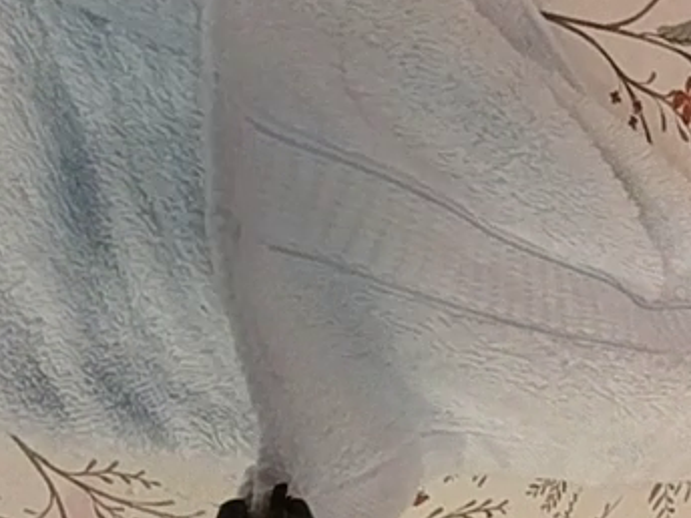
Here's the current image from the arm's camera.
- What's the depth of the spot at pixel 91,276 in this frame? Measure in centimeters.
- 15.4 cm from the camera.
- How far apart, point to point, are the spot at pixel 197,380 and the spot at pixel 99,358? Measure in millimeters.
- Best guess: 25 mm.
